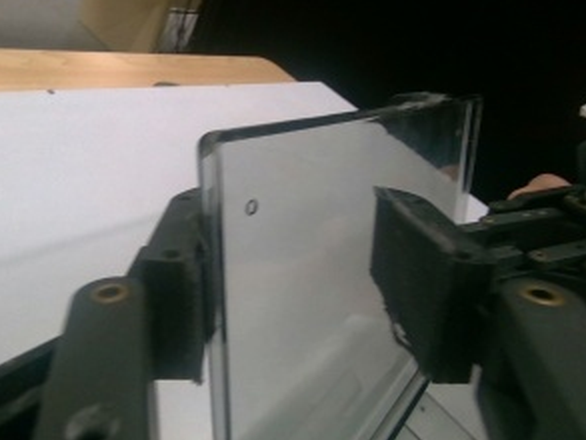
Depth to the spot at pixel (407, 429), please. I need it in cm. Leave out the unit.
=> 23.9
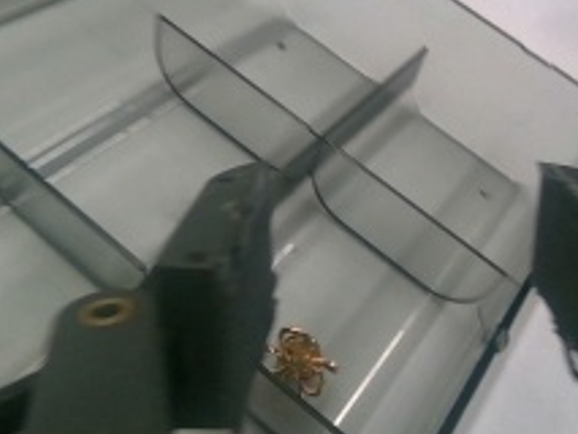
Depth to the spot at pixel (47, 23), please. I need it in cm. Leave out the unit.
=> 13.9
